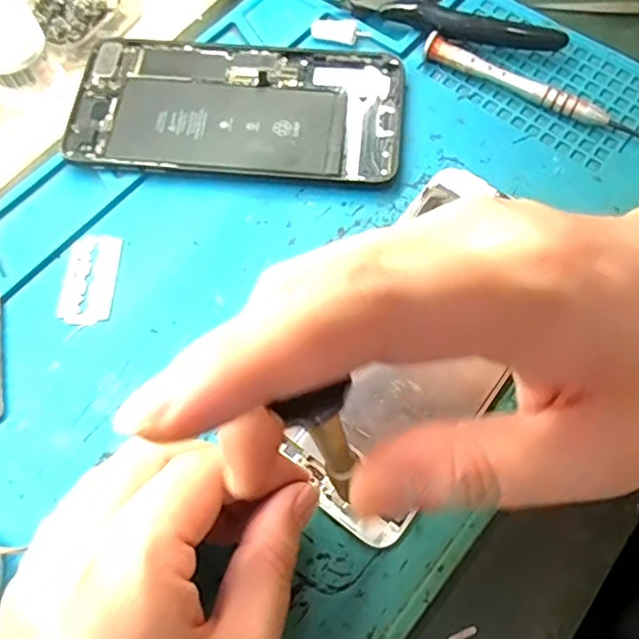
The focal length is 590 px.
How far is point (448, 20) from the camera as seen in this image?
291 millimetres

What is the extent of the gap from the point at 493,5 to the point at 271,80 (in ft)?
0.42

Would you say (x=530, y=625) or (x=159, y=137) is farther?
(x=159, y=137)

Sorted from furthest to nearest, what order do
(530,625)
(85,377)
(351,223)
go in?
(351,223) > (85,377) > (530,625)

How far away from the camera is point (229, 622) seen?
156 mm

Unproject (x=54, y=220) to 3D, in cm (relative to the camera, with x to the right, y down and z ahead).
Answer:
(-12.0, -4.5, 26.7)

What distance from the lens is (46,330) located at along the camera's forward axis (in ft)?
0.81

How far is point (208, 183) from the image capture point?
270mm

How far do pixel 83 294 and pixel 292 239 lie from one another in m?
0.09

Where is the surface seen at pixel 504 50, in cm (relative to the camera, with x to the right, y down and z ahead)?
(9.2, -13.4, 29.6)

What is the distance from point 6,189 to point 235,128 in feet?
0.36

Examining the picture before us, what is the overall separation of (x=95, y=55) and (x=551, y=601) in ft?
1.02

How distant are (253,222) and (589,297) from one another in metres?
0.17

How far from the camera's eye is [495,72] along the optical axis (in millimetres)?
285

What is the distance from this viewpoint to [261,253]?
0.855 feet

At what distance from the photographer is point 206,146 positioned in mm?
275

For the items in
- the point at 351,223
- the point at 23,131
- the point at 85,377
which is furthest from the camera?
the point at 23,131

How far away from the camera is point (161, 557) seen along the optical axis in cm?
14.4

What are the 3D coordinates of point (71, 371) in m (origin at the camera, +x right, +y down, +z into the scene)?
(-0.101, 0.021, 0.241)

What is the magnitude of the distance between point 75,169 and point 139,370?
0.10m

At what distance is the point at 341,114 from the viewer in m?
0.28

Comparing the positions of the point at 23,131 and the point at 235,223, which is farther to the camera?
the point at 23,131

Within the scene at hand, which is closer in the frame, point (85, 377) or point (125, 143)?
point (85, 377)
